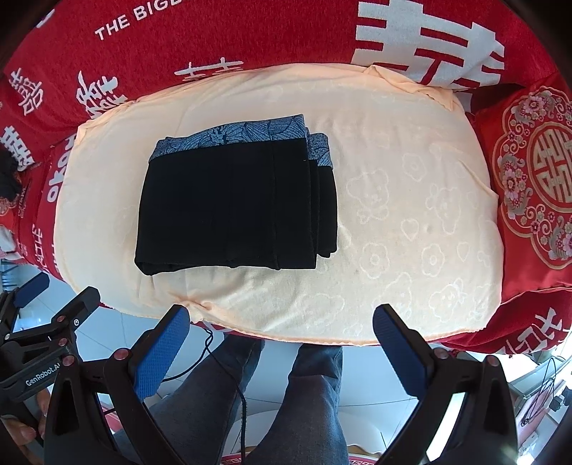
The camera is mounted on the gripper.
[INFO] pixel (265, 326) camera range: 32.8 cm
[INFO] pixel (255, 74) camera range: 35.6 cm
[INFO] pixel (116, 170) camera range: 38.2 cm
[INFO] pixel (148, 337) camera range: 7.9 cm
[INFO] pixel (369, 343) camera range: 31.9 cm
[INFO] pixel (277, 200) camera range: 24.9 cm
